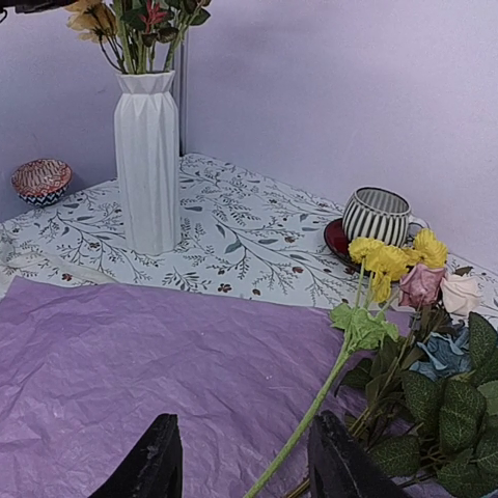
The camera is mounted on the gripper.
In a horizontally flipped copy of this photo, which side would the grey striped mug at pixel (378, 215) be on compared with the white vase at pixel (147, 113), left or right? Left.
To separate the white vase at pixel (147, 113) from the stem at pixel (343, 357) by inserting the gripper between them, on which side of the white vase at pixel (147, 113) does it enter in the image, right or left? Right.
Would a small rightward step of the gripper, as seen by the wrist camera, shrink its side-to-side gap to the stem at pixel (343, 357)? Yes.
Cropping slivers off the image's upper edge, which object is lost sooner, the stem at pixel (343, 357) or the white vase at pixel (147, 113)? The white vase.
